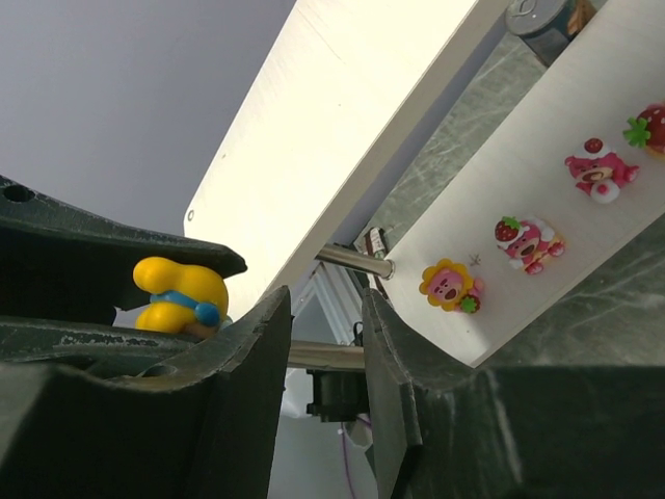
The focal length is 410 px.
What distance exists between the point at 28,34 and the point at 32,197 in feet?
1.383

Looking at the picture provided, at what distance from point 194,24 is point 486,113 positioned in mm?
408

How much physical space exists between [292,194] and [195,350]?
0.589 ft

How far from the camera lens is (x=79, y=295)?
0.172 metres

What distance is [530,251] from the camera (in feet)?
1.265

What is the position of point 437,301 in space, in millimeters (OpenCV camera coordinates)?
(109, 61, 454)

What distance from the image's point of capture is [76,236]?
141 mm

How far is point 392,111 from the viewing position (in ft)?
0.655

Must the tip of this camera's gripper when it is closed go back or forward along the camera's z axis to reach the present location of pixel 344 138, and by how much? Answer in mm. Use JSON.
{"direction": "forward", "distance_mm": 78}

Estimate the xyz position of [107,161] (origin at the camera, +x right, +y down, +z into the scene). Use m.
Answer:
(-0.314, -0.116, 0.548)

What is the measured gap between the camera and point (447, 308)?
1.495 feet

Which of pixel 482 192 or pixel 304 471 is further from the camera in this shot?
pixel 304 471

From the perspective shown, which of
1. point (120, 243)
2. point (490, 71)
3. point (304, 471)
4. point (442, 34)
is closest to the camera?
point (120, 243)

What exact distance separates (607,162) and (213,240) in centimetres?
34.2

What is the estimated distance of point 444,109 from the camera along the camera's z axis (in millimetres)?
655

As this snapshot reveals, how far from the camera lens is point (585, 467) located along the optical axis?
0.029 metres

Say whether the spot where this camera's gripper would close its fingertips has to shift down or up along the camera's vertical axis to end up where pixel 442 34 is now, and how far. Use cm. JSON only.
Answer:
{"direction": "up", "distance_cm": 11.5}

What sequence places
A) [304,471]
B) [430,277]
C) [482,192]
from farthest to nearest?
1. [304,471]
2. [482,192]
3. [430,277]

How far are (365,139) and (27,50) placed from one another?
0.452 m

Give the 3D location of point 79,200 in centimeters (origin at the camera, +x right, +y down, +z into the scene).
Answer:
(-36.6, -6.6, 56.8)

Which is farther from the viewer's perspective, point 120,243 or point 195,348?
point 120,243

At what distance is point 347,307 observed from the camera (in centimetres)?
72.9

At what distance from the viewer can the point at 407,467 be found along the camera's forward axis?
0.210ft

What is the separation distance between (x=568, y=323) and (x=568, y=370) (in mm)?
472

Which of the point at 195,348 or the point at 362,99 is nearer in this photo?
the point at 195,348

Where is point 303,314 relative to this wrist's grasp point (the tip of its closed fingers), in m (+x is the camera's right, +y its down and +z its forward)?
(-0.068, 0.119, 0.685)

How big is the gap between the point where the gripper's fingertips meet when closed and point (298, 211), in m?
0.108
